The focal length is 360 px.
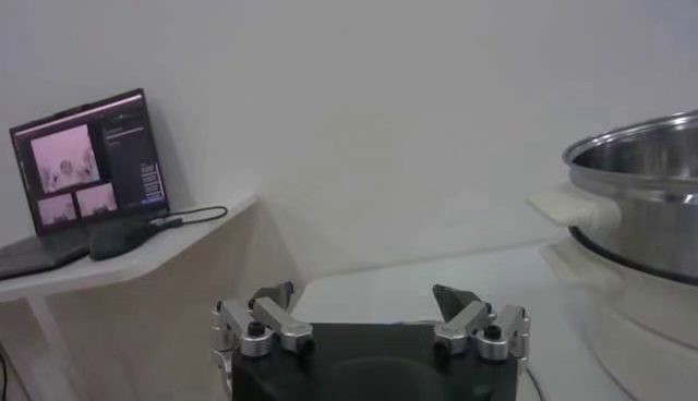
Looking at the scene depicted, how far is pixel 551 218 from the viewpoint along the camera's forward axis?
0.981ft

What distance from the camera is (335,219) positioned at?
72.4 centimetres

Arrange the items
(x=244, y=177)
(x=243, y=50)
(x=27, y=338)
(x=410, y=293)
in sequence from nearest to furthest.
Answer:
(x=410, y=293) < (x=243, y=50) < (x=244, y=177) < (x=27, y=338)

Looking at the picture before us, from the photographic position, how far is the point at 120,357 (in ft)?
2.982

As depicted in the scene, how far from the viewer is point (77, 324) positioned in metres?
0.904

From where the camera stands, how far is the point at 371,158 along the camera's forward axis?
68.4cm

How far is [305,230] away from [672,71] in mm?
685

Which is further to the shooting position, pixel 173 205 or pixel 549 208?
pixel 173 205

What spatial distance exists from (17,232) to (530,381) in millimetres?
1105

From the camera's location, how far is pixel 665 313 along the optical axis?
26.7 cm

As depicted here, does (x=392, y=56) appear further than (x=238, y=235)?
No

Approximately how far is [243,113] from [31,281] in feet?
1.382

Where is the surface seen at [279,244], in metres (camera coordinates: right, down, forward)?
(-0.150, 0.090, 0.757)

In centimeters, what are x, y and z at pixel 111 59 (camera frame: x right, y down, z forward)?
(-48.5, -28.9, 72.0)

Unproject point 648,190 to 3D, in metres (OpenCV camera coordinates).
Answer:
(0.209, -0.008, 0.250)

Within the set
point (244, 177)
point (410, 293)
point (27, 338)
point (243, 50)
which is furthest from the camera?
point (27, 338)

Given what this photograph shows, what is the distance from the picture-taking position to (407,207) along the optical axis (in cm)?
69.5

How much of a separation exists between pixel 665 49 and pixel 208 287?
0.963m

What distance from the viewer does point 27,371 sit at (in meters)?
0.928

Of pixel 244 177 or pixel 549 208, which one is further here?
pixel 244 177

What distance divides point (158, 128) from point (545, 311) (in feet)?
2.521

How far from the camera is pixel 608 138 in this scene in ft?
1.320

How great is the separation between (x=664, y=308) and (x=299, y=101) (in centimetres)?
59.6
